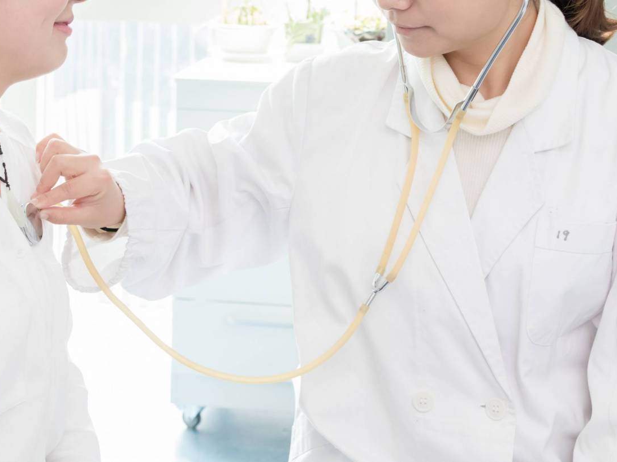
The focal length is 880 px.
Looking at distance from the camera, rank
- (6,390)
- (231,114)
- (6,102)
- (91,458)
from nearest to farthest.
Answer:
(6,390) → (91,458) → (231,114) → (6,102)

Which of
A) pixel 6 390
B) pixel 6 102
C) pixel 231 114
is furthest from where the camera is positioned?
pixel 6 102

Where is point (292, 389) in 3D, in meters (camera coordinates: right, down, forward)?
(-0.04, 0.43, 2.36)

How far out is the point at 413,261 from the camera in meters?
1.14

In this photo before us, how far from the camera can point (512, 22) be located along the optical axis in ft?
3.73

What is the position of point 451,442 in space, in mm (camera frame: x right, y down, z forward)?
(183, 271, 1124)

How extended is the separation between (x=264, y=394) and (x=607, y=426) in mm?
1397

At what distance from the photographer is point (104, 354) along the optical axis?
2885 mm

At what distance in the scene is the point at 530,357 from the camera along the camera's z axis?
111 centimetres

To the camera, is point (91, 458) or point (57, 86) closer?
point (91, 458)

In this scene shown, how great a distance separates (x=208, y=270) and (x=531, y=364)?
19.2 inches

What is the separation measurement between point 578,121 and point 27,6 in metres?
0.69

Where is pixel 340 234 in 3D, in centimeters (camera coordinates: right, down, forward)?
(4, 0, 116)

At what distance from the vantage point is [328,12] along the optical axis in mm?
2634

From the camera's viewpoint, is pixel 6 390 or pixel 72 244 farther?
pixel 72 244

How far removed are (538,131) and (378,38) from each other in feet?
4.30

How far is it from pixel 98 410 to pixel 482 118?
177 cm

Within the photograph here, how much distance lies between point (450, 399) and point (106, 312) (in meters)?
2.26

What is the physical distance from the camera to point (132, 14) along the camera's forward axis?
116 inches

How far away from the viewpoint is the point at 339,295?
118cm

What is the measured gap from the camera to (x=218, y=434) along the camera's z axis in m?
2.50

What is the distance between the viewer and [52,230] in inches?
46.0

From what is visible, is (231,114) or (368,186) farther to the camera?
(231,114)
